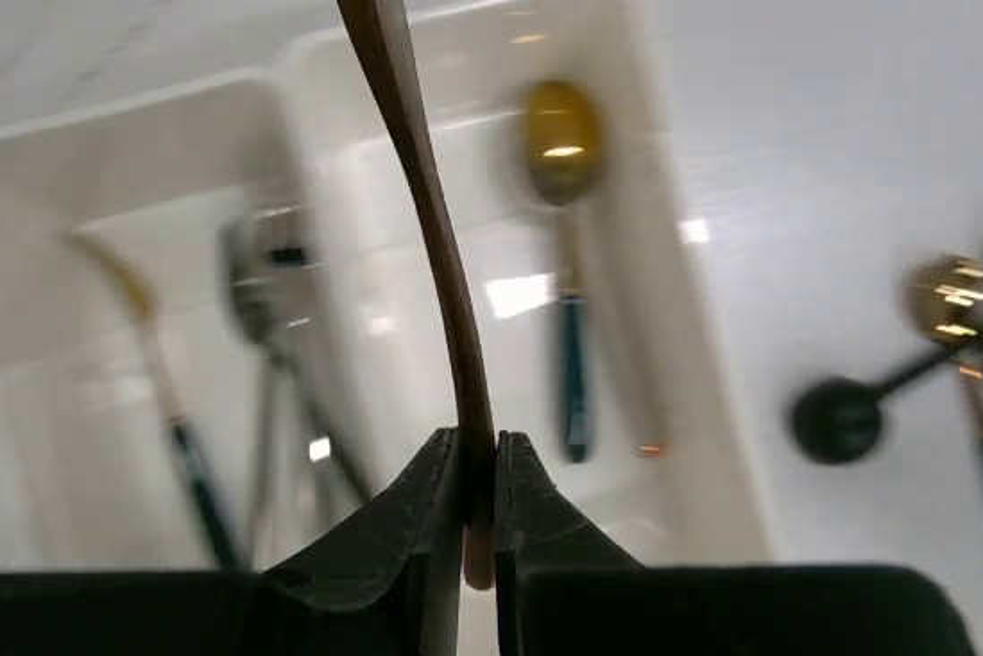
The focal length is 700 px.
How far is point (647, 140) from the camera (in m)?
0.287
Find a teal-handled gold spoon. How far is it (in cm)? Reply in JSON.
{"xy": [563, 129], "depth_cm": 32.4}
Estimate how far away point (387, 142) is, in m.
0.352
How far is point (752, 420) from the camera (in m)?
0.372
